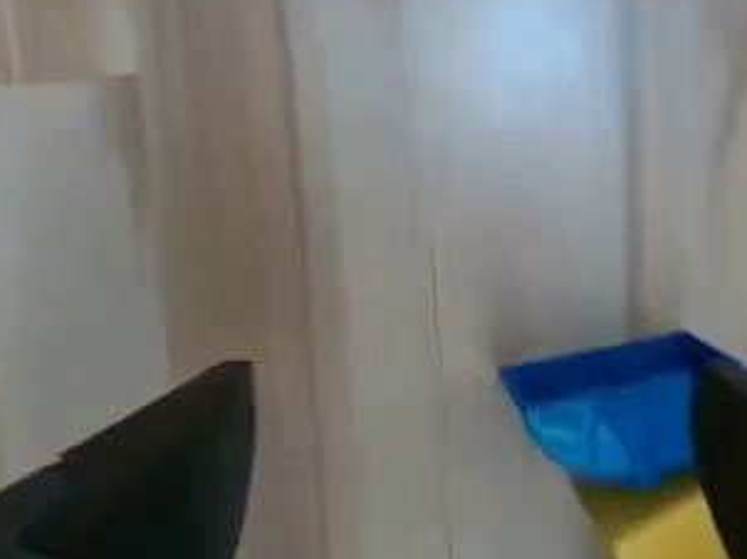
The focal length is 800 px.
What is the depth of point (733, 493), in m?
0.095
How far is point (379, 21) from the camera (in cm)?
18.5
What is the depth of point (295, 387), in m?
0.195
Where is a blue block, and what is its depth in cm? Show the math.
Location: (599, 396)
Opposite edges: (610, 348), (639, 486)
Size in pixels = √((639 - 610)² + (486 - 348)²) = 141 px
Physical size ≈ 3.2 cm
Depth = focal length · physical size / size in pixels = 800 · 3.2 / 141 = 18.2 cm
